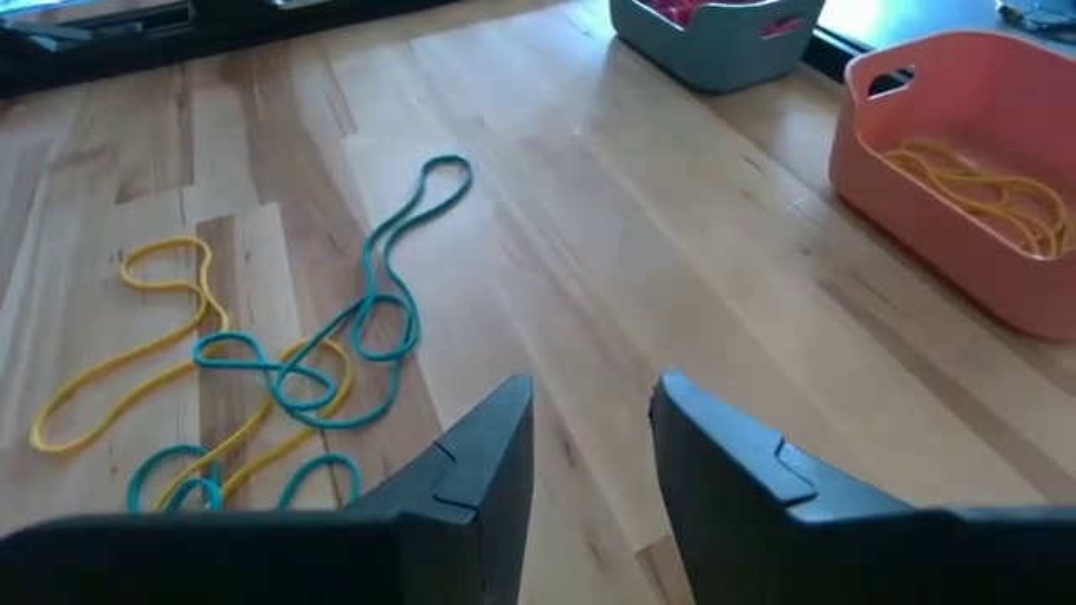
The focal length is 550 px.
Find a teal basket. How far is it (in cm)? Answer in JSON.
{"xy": [718, 52], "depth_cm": 33.4}
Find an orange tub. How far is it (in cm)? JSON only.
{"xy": [984, 101], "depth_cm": 28.5}
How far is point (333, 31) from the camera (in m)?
0.456
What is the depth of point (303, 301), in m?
0.254
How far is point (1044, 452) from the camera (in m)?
0.192
